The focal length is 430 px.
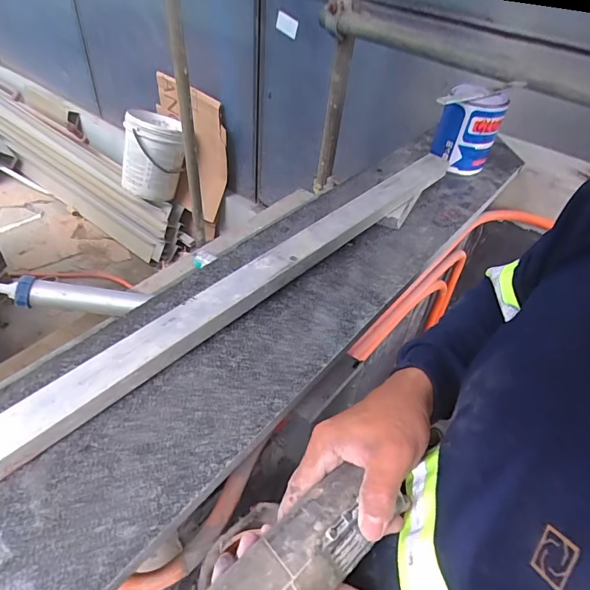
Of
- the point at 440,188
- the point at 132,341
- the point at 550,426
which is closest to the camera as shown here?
the point at 550,426

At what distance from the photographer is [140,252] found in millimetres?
2316

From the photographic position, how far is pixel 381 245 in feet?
1.997

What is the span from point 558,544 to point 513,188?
0.848 m

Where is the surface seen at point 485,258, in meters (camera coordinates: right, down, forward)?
(0.469, -0.089, 1.049)

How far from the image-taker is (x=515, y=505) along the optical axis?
9.11 inches

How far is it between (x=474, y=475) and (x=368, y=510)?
0.237 ft

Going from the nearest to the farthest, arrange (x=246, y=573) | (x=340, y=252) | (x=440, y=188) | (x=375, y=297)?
(x=246, y=573), (x=375, y=297), (x=340, y=252), (x=440, y=188)

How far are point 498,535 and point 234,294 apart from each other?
31.0cm

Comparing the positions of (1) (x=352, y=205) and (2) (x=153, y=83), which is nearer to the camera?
(1) (x=352, y=205)

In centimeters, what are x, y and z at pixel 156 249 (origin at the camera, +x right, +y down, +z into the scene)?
(-75.2, -24.5, 231.5)

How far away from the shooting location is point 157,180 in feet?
7.149

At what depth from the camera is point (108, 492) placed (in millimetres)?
333

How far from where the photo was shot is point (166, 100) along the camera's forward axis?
2.450 metres

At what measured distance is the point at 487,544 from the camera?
0.238 m

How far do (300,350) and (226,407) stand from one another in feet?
0.329

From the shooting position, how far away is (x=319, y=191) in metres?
1.508

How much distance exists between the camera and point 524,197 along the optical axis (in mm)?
907

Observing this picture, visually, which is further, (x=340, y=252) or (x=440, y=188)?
(x=440, y=188)

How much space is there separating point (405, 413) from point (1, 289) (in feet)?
2.827

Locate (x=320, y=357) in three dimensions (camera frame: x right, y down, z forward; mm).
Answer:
(27, 65, 447)

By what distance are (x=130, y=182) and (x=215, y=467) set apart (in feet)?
7.195

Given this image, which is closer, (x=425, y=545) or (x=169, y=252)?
(x=425, y=545)
